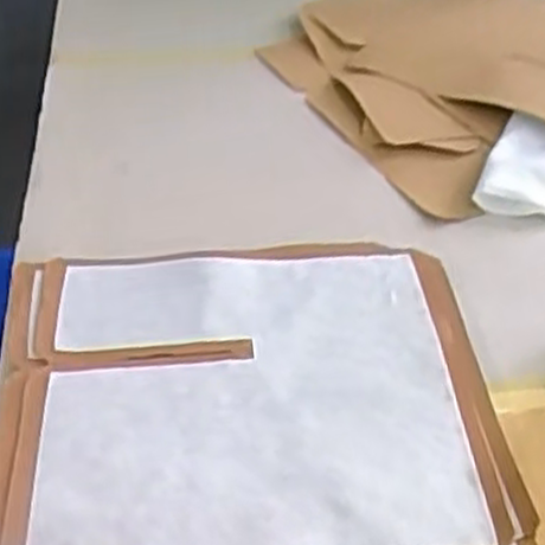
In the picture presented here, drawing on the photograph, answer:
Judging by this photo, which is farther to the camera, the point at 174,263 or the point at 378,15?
the point at 378,15

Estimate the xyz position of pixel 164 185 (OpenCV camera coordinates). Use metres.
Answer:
(-0.069, -0.055, 0.612)

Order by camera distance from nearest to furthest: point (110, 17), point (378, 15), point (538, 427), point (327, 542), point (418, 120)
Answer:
1. point (327, 542)
2. point (538, 427)
3. point (418, 120)
4. point (378, 15)
5. point (110, 17)

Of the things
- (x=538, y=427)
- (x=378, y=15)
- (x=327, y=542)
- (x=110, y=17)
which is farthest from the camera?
(x=110, y=17)

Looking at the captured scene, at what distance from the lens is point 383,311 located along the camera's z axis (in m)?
0.457

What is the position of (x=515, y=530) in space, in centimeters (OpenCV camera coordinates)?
(9.6, 10.1, 36.3)

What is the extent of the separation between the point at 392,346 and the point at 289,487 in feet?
0.307

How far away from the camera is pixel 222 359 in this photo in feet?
1.429

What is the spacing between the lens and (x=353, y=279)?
0.477 m

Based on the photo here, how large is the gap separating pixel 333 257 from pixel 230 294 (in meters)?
0.063

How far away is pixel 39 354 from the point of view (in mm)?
438

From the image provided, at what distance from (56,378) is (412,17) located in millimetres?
455

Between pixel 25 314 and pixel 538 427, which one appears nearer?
pixel 538 427

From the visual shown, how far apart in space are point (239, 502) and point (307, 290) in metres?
0.131

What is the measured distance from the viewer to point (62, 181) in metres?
0.603

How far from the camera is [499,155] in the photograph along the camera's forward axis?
566 millimetres

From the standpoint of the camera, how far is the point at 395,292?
465mm

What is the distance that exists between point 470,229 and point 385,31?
0.244m

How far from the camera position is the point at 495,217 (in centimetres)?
53.9

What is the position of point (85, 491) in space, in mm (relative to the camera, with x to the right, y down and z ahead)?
(-75, 88, 380)

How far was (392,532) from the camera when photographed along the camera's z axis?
358 mm

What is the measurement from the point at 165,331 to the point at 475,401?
0.148m

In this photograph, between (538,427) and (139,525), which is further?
(538,427)
